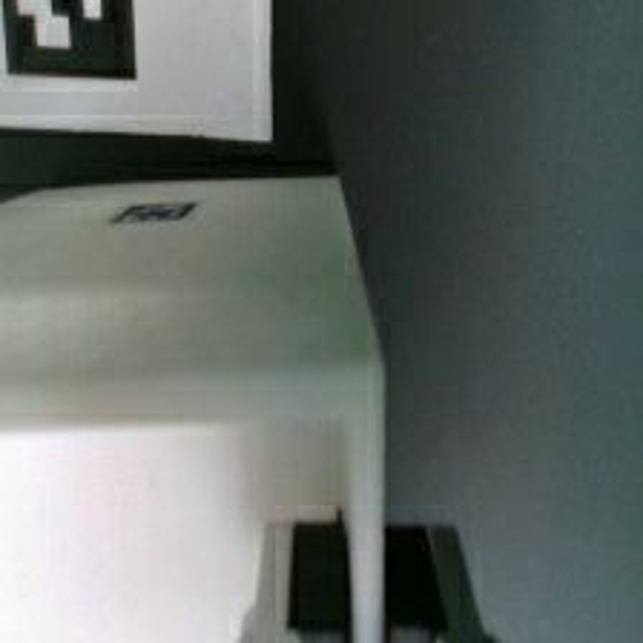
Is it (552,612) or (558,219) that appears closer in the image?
(558,219)

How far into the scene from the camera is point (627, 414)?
190mm

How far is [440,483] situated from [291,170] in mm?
97

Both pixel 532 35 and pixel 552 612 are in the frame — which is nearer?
pixel 532 35

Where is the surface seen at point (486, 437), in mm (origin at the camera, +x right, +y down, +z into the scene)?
(68, 29, 191)

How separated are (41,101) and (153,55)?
0.043 meters

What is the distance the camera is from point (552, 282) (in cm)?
18.1

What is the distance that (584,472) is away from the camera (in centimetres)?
19.4

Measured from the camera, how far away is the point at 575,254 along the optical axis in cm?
17.9

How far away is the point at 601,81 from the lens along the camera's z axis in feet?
0.552

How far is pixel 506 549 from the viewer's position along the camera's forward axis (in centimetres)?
20.0

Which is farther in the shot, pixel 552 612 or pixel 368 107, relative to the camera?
pixel 552 612

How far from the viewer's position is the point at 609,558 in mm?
201

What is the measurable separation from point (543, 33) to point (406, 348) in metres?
0.083

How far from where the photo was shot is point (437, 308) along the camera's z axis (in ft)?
0.598

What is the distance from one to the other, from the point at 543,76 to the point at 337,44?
7.7cm

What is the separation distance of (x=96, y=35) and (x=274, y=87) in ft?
0.209

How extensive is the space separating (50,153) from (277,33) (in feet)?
0.291

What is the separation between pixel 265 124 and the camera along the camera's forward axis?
0.555ft

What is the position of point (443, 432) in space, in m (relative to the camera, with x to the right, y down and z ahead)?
(0.049, 0.027, 0.191)

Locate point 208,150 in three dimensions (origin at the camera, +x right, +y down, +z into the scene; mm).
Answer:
(-44, -35, 171)
